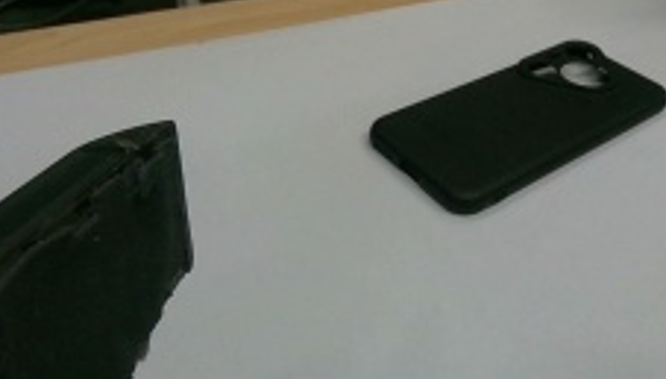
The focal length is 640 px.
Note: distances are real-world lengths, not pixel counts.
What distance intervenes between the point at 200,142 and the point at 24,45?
18.6 centimetres

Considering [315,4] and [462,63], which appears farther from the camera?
[315,4]

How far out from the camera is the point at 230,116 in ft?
1.13

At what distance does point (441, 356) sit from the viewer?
228 mm

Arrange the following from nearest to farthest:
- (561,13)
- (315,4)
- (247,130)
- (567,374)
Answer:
(567,374), (247,130), (561,13), (315,4)

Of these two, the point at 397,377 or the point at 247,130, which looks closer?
the point at 397,377

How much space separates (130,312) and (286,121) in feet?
0.86

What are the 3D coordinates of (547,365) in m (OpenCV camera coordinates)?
(0.075, 0.062, 0.222)

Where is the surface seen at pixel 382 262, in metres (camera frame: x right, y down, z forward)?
(0.021, 0.029, 0.262)

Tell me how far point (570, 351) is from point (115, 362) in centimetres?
18.6

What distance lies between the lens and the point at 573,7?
440mm

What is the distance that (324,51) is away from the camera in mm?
394

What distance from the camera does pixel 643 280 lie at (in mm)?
247

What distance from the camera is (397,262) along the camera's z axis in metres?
0.26

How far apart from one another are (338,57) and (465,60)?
0.08 metres

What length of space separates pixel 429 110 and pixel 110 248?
0.865 feet

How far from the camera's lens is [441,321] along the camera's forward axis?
23.9 cm

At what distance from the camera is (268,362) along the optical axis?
0.23 metres

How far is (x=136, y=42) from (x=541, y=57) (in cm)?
26.4

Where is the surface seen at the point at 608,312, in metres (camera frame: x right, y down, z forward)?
(0.105, 0.048, 0.236)

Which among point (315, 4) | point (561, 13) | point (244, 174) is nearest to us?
point (244, 174)

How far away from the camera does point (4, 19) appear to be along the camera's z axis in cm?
179.8

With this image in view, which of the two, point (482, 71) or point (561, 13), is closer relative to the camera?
point (482, 71)
